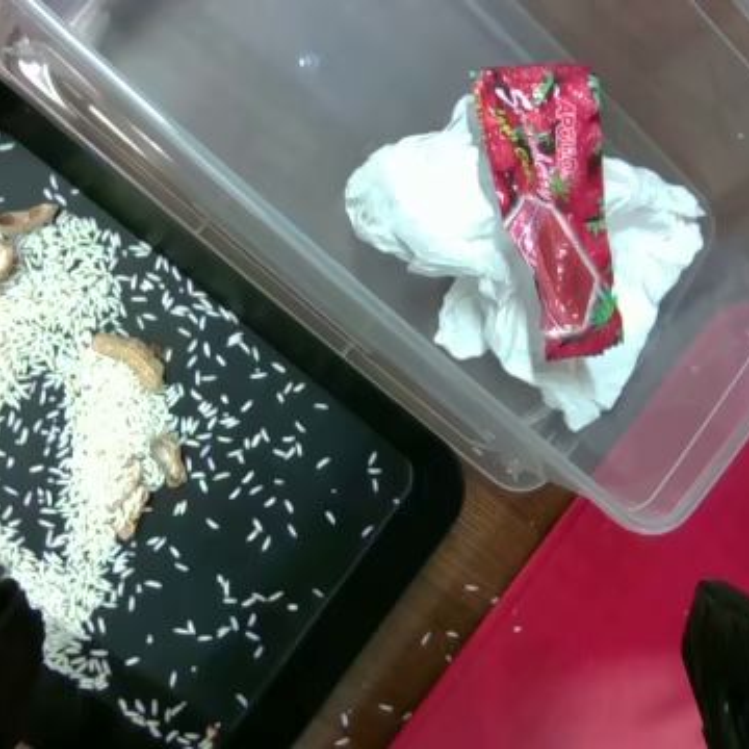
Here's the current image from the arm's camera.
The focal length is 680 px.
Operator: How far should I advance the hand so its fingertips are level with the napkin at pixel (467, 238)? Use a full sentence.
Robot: Along the gripper's pointing direction, the napkin at pixel (467, 238) lies ahead of the fingertips by 211 mm.
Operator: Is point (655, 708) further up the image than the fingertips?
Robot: No.
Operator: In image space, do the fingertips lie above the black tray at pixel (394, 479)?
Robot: No.
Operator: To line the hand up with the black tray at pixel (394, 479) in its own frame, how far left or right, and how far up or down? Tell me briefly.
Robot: It's 15 mm right and 113 mm down.
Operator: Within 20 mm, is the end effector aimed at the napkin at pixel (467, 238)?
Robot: No
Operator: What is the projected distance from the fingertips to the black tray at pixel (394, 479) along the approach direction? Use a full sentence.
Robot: Along where the gripper points, the separation between its tips and the black tray at pixel (394, 479) is 196 mm.
